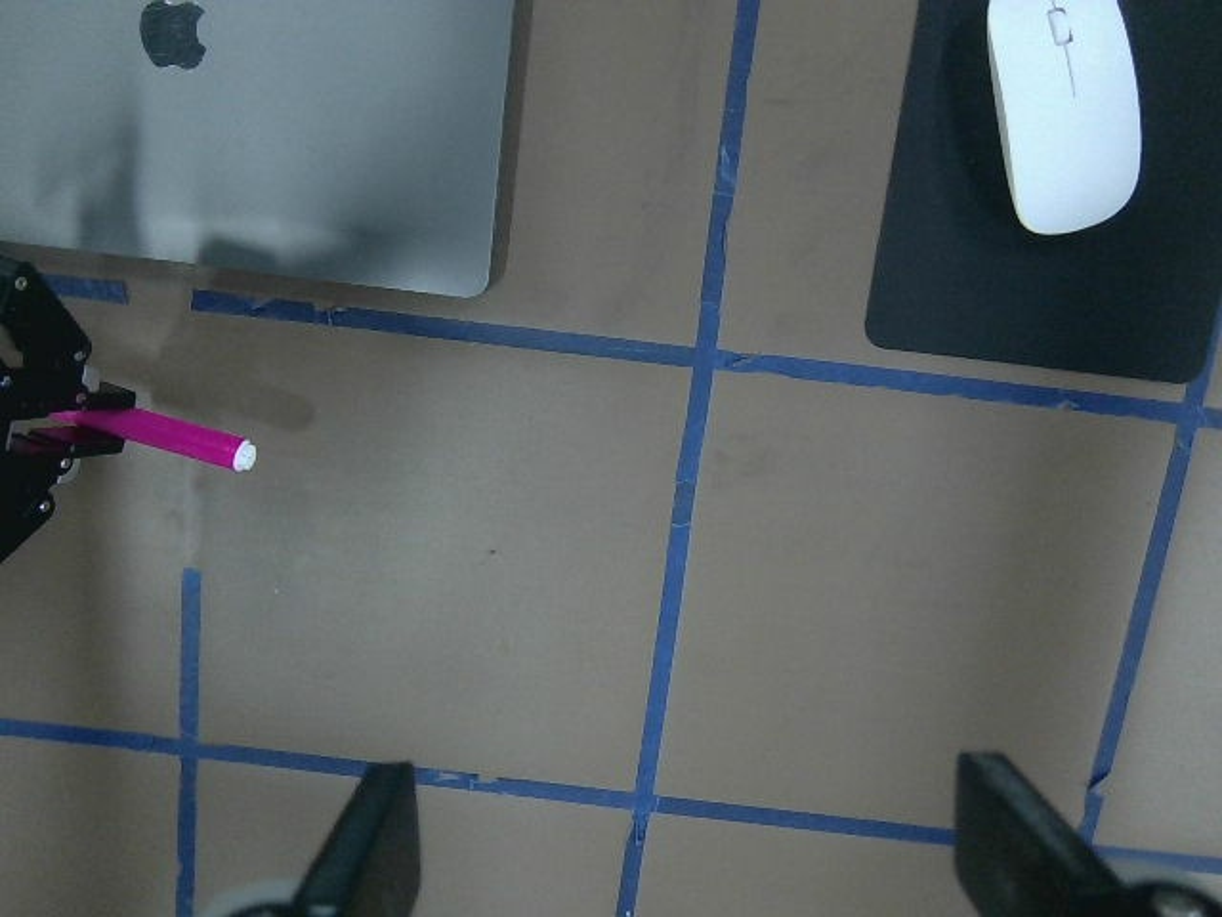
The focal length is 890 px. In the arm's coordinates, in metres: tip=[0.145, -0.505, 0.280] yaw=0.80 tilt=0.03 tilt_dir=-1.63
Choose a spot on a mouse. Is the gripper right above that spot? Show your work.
Mouse: pixel (1062, 67)
Going straight down, the gripper lands at: (653, 499)
Offset right in the picture ≈ 0.177 m
Offset up in the picture ≈ 0.191 m
Picture right, in the arm's axes = (cos(yaw), sin(yaw)) = (cos(0.80), sin(0.80)) = (0.697, 0.717)
Picture up, in the arm's axes = (-sin(yaw), cos(yaw)) = (-0.717, 0.697)
Move = offset right × picture right + offset up × picture up = 0.177 × (0.697, 0.717) + 0.191 × (-0.717, 0.697) = (-0.014, 0.260) m
Target = tip + move = (0.145, -0.505) + (-0.014, 0.260) = (0.131, -0.245) m
Length of the move = √((-0.014)² + 0.260²) = 0.260 m
Lined up (within 0.02 m)? 0.260 ≥ 0.02, so no
